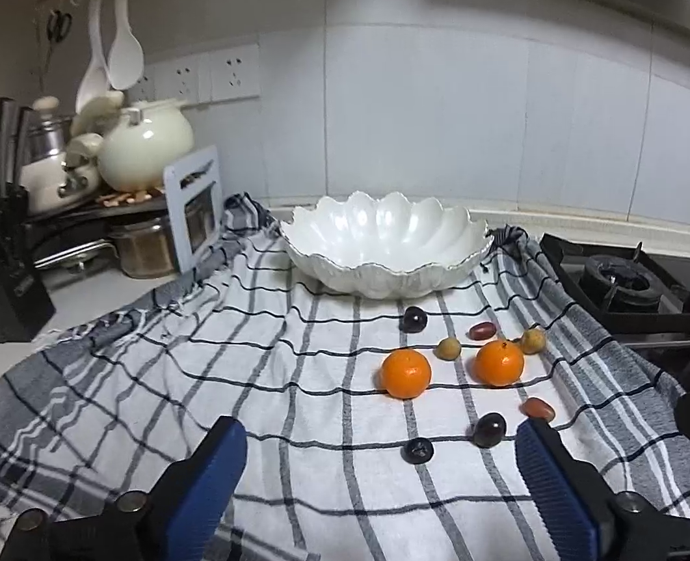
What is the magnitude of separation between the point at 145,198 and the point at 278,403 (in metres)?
0.353

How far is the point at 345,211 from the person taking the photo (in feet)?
2.094

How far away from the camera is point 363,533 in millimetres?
225

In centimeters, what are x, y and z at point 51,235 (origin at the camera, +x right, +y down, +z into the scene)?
(-58.3, -10.0, 63.1)

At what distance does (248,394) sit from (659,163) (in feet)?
2.694

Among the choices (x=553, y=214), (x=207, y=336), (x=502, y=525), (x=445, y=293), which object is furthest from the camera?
(x=553, y=214)

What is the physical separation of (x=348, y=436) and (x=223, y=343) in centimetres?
18.8

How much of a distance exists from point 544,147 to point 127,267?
0.726 metres

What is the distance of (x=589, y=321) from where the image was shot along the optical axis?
1.193ft

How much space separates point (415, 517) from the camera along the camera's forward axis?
23.5cm

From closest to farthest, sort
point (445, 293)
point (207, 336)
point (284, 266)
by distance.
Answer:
1. point (207, 336)
2. point (445, 293)
3. point (284, 266)

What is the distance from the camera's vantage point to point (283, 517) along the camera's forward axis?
9.27 inches

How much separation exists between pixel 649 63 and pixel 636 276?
437 millimetres

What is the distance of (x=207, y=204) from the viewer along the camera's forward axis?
635 millimetres

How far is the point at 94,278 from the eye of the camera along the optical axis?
591mm

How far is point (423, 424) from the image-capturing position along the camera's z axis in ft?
1.025

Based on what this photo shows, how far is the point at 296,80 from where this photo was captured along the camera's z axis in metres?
0.594

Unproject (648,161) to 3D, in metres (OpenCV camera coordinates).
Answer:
(0.582, -0.249, 0.592)

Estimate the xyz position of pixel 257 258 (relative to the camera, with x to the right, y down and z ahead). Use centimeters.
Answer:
(-13.6, -3.6, 61.2)

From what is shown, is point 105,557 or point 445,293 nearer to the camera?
point 105,557

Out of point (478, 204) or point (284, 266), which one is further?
point (478, 204)

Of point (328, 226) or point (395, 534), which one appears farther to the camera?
point (328, 226)

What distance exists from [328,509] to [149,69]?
71.5 centimetres
